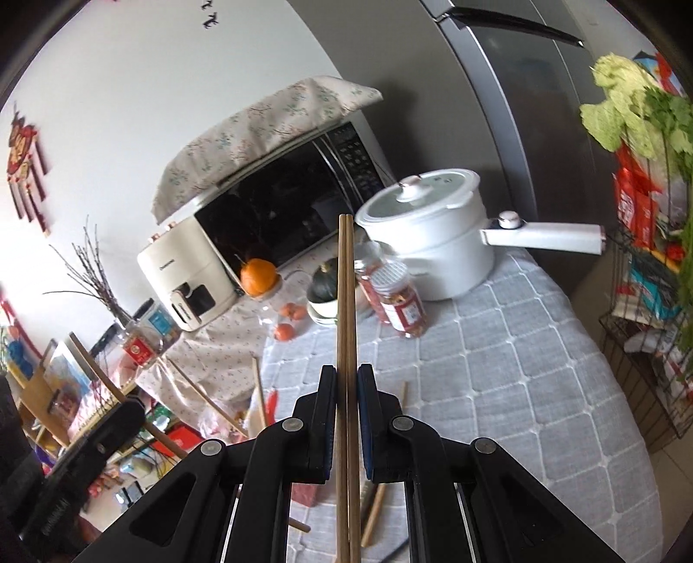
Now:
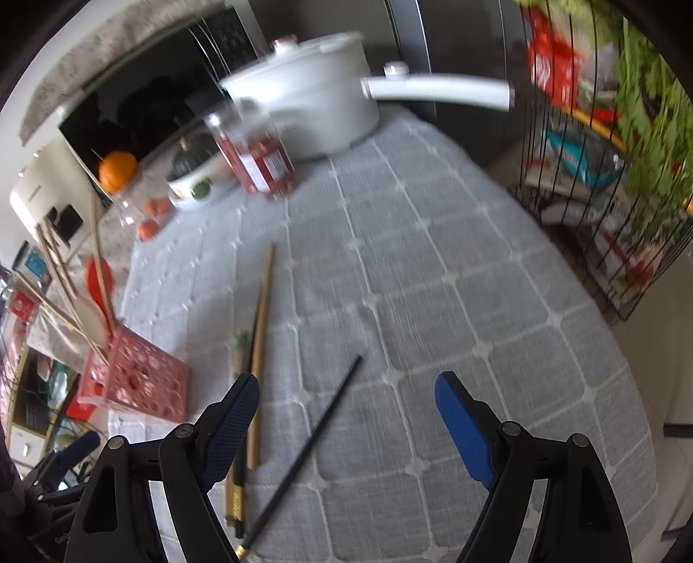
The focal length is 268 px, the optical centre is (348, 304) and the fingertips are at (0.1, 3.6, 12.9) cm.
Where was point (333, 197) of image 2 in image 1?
[457, 347]
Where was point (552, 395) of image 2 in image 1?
[587, 518]
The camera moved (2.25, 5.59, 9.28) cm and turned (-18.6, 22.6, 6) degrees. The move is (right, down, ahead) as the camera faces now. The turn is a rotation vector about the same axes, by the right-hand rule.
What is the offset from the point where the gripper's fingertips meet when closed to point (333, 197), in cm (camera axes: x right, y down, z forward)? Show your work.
In image 1: (457, 347)
Lens distortion: too large to triangulate
Estimated depth ≈ 31.4 cm
Right of the camera ≈ -1.8 cm
Down from the camera ≈ -13.4 cm
From the fingertips = (right, down, depth) - fingertips = (-1.8, -13.4, 31.4) - (0.1, 3.6, 12.9) = (-1.9, -17.0, 18.5) cm
If I closed now, would that point be between the fingertips? no
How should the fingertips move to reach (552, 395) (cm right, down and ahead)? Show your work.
In image 1: (587, 518)
Lens distortion: too large to triangulate
Estimated depth ≈ 14.7 cm
Right of the camera ≈ 15.1 cm
Down from the camera ≈ 6.7 cm
From the fingertips = (right, down, depth) - fingertips = (15.1, 6.7, 14.7) - (0.1, 3.6, 12.9) = (15.0, 3.1, 1.8) cm
If I closed now, would that point be between the fingertips? no
